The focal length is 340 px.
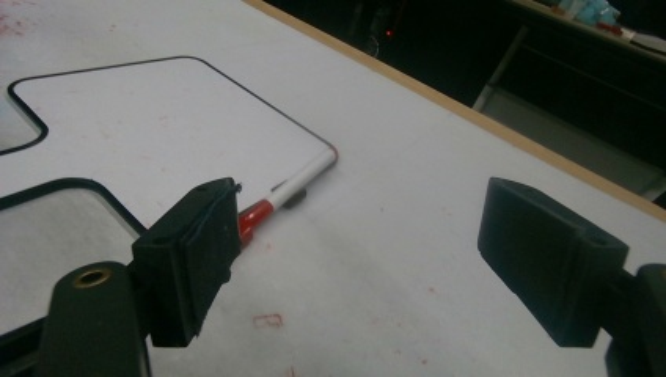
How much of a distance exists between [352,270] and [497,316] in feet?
0.301

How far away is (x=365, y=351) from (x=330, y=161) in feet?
0.489

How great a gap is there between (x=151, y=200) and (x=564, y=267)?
20.2 cm

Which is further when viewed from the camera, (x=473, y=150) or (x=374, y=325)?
(x=473, y=150)

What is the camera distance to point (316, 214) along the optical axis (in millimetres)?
232

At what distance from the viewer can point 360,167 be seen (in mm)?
286

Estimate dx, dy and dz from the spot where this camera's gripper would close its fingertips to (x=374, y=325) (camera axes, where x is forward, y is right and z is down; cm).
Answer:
(6.8, 1.3, 6.6)

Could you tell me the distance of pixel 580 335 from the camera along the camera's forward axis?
0.071m

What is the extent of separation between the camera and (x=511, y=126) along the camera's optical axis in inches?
61.62

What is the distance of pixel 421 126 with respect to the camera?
0.371 meters

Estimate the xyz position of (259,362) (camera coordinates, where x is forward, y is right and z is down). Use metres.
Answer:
(0.153, -0.033, 0.078)

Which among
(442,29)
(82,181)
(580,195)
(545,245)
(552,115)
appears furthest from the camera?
(442,29)

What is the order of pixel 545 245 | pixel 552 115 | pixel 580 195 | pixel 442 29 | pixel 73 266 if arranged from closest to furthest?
pixel 545 245 → pixel 73 266 → pixel 580 195 → pixel 552 115 → pixel 442 29

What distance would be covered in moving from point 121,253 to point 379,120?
0.861 feet

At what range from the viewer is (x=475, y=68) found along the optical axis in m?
1.602

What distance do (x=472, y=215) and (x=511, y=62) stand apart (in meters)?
1.487

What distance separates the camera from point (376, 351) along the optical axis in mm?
170

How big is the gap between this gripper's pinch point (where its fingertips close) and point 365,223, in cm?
12.7

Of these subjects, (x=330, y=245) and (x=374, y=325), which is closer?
(x=374, y=325)

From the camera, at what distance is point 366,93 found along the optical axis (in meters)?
0.399

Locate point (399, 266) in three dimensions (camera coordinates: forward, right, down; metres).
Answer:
(0.216, 0.043, 0.049)

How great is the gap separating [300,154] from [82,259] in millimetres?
156

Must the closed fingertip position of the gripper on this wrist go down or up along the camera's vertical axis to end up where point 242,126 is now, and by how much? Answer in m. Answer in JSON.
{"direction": "up", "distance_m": 0.057}

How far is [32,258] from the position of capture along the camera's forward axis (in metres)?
0.161

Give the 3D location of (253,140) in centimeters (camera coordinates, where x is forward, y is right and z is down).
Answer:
(26.9, -6.2, -3.7)

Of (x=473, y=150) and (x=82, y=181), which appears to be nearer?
(x=82, y=181)

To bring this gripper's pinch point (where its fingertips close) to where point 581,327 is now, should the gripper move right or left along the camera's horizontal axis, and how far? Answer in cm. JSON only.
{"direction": "right", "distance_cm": 4.3}
